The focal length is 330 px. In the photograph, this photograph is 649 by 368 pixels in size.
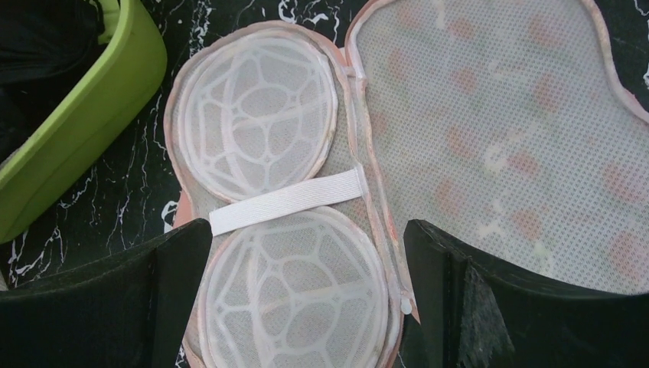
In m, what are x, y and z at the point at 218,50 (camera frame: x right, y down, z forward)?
(-0.095, -0.121, 0.294)

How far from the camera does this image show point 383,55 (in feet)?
0.927

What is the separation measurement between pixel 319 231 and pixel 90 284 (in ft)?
0.631

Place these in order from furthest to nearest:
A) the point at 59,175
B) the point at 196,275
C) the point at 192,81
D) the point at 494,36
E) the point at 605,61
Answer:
the point at 59,175 → the point at 192,81 → the point at 494,36 → the point at 605,61 → the point at 196,275

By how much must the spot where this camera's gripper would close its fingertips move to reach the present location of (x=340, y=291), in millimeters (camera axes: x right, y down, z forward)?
(20, 60, 97)

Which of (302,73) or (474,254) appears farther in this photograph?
(302,73)

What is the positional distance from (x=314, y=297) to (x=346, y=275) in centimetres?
3.1

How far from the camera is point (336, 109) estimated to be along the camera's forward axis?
26.6cm

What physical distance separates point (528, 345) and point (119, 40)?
0.324 metres

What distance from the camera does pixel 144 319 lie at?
0.295 ft

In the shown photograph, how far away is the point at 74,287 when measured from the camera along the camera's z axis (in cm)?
6.9

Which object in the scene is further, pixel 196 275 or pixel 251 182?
pixel 251 182

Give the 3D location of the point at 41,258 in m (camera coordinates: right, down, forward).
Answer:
(-0.305, 0.077, 0.353)

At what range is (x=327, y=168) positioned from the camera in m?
0.270

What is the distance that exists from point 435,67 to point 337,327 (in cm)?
21.6

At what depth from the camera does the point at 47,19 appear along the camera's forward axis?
12.23 inches

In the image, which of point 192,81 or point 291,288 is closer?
point 291,288

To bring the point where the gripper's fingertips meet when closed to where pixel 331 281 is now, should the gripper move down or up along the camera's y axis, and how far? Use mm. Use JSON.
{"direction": "down", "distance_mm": 54}

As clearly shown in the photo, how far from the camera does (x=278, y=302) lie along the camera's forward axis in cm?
26.3

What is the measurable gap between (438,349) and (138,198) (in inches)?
12.49

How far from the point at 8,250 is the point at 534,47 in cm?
55.6

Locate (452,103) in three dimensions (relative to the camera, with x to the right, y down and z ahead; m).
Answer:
(0.100, -0.066, 0.259)

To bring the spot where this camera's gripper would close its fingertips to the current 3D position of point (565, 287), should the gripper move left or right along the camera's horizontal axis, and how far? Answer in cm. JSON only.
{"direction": "right", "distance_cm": 6.3}

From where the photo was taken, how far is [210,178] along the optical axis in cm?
28.8

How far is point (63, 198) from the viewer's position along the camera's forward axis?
36.0cm

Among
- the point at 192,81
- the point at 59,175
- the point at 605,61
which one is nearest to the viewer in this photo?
the point at 605,61

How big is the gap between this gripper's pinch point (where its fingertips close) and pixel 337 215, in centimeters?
10.2
